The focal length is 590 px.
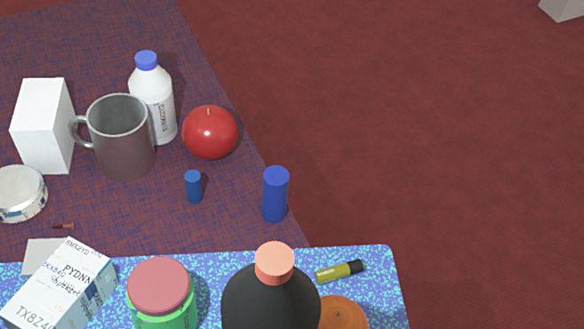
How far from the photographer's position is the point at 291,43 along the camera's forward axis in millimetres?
2377

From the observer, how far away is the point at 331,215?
1.856 metres

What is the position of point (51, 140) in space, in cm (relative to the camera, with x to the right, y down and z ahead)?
(-33.7, -3.4, 81.9)

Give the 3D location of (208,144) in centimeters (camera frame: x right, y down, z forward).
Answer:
(-12.2, -2.9, 86.1)

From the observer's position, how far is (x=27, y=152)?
834 millimetres

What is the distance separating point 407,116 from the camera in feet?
7.067

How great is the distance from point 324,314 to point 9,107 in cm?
63.1

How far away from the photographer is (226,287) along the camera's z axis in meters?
0.514

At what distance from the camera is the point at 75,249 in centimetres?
72.0

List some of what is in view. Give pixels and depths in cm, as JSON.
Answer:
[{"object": "bottle", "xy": [268, 328], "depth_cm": 47.5}]

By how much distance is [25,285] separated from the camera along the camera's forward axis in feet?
2.247

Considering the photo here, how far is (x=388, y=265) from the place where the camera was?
0.814 m
